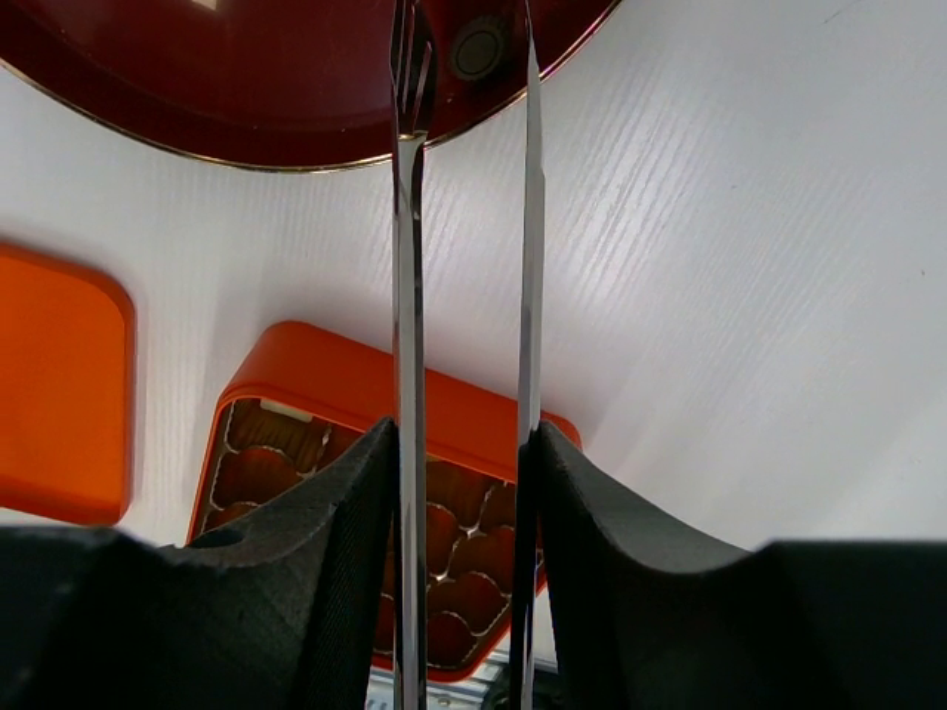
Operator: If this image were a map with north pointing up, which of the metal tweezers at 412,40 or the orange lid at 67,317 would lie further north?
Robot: the metal tweezers
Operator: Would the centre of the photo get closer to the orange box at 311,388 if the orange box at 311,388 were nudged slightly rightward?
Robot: yes
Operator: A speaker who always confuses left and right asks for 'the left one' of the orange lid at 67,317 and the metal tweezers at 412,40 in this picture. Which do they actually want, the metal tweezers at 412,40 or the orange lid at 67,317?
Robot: the metal tweezers
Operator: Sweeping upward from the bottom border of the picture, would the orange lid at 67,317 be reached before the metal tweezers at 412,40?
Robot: yes
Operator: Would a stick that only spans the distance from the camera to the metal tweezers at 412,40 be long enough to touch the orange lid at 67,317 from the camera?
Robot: no
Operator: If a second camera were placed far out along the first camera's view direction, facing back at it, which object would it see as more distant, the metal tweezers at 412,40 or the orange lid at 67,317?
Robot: the metal tweezers
